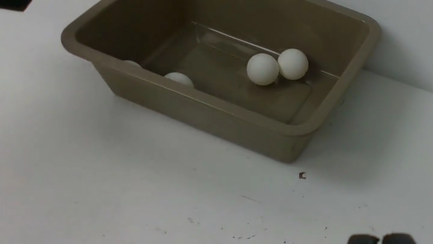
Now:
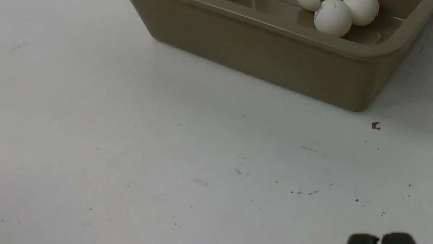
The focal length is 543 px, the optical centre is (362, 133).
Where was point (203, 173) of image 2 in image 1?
[163, 222]
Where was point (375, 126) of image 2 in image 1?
[301, 176]
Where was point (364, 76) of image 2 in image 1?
[291, 144]
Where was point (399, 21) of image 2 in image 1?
[325, 78]
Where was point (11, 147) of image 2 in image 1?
[2, 202]
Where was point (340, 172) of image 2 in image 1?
[273, 218]
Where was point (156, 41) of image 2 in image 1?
[117, 96]
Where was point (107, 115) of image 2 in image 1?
[81, 171]
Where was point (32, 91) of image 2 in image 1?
[13, 148]
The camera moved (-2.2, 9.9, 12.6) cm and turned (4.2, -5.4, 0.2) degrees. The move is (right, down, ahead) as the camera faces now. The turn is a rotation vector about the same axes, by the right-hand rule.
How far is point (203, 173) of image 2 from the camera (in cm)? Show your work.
Same point in image 1: (163, 222)
Lens distortion: small
Corrected for the turn = (163, 222) rotated by (-4.2, 5.4, -0.2) degrees = (217, 261)
Parallax in y = 261 − 173 = 88 px
Pixels from centre = 261 − 133 = 128 px
Depth = (focal length × move down − pixels from centre × move ahead) / parallax = (543 × 9.9 − 128 × 12.6) / 88 = (5375.7 − 1612.8) / 88 = 3762.9 / 88 = 42.8 cm
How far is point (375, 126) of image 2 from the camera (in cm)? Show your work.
Same point in image 1: (301, 176)
Lens distortion: small
Corrected for the turn = (301, 176) rotated by (-4.2, 5.4, -0.2) degrees = (352, 216)
Parallax in y = 216 − 126 = 90 px
Pixels from centre = 216 − 133 = 83 px
Depth = (focal length × move down − pixels from centre × move ahead) / parallax = (543 × 9.9 − 83 × 12.6) / 90 = (5375.7 − 1045.8) / 90 = 4329.9 / 90 = 48.1 cm
